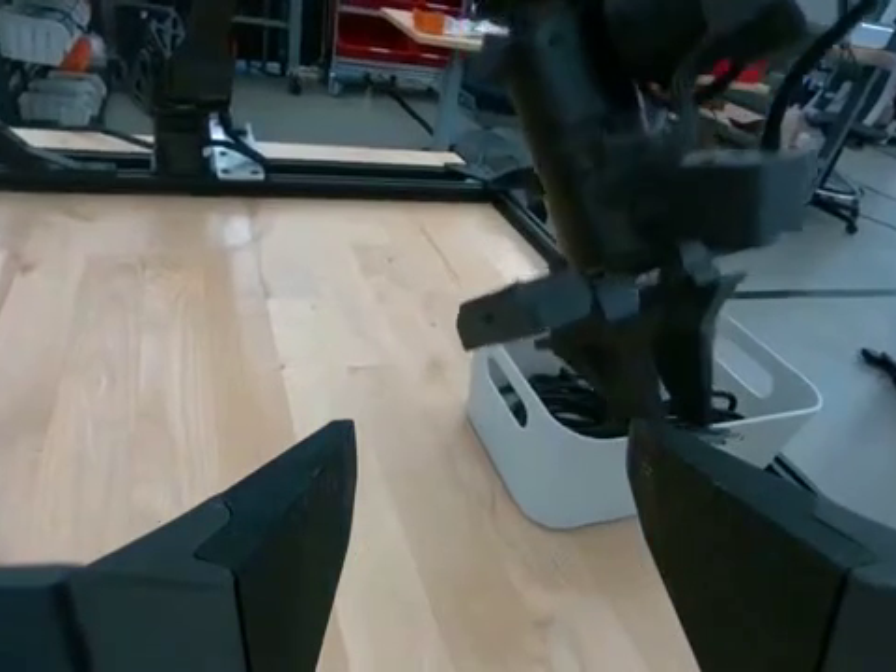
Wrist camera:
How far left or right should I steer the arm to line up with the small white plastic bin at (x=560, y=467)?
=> 5.7 centimeters right
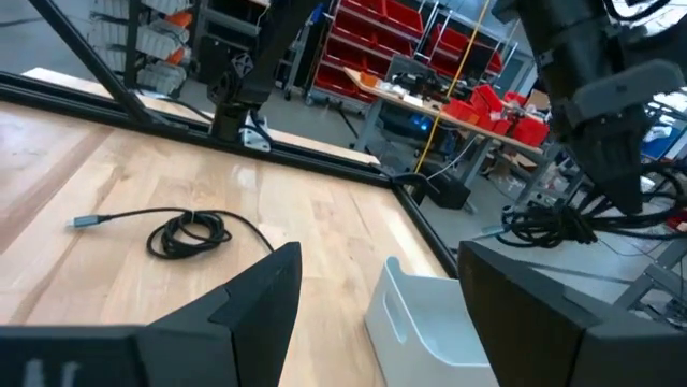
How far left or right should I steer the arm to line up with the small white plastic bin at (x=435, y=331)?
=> 9.6 centimeters right
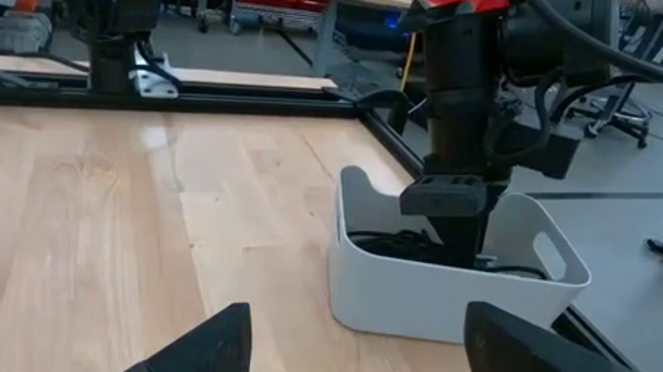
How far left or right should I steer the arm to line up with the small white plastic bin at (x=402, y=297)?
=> 5.5 centimeters right
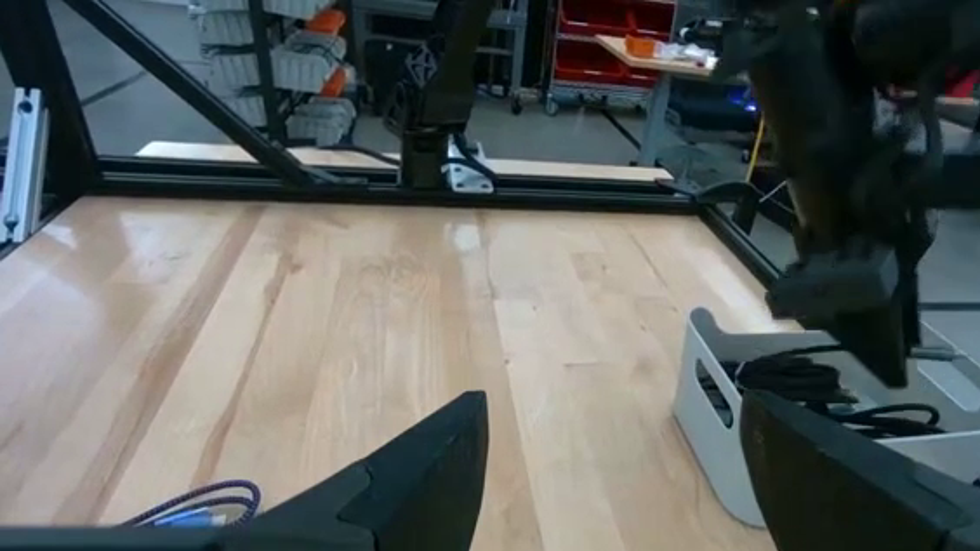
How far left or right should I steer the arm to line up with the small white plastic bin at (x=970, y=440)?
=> 23.2 centimeters right
